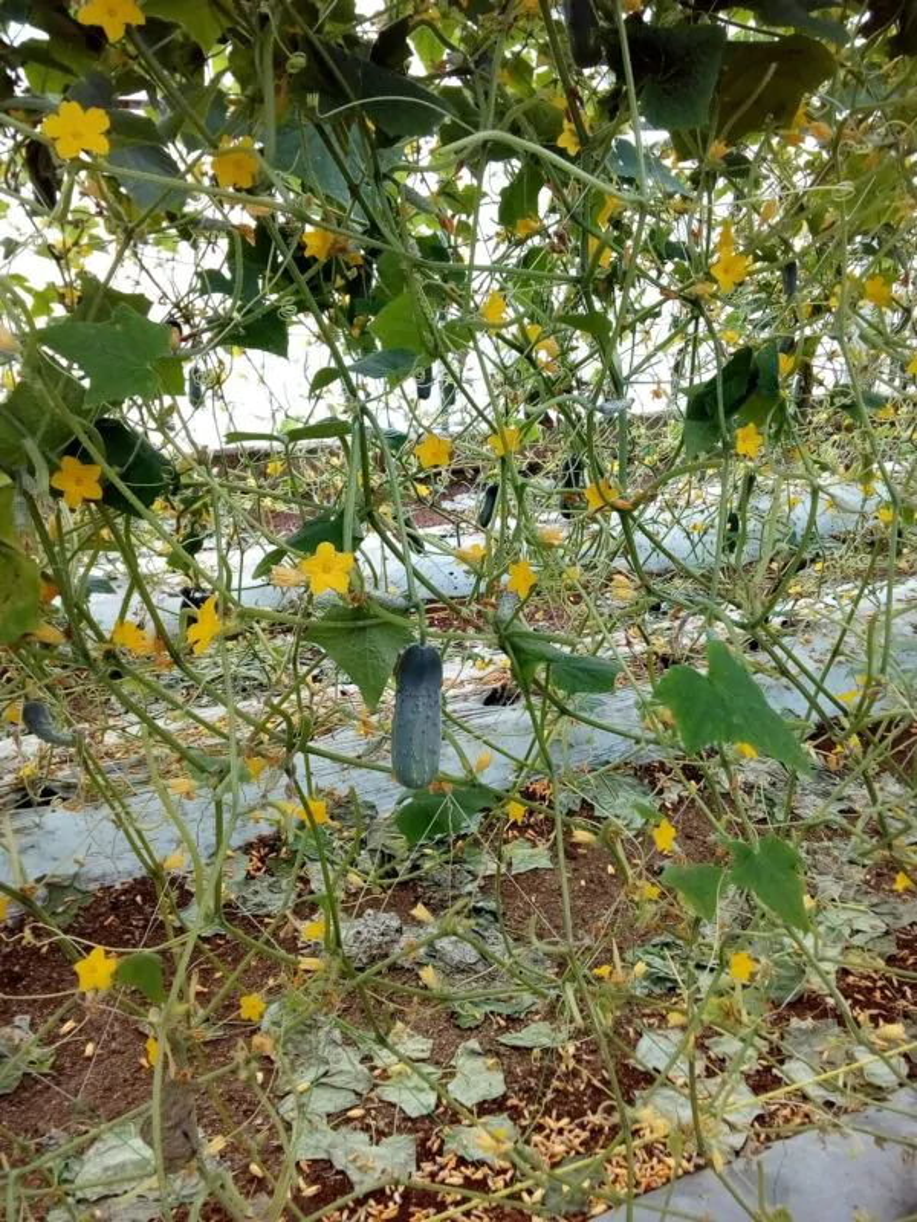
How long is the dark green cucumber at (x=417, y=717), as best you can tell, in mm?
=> About 129 millimetres
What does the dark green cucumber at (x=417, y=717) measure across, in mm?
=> About 41 millimetres
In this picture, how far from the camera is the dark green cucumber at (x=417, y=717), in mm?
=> About 1199 millimetres
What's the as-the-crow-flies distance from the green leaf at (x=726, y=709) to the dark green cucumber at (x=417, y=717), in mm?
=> About 271 millimetres
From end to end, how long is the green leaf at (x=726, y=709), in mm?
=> About 142 millimetres
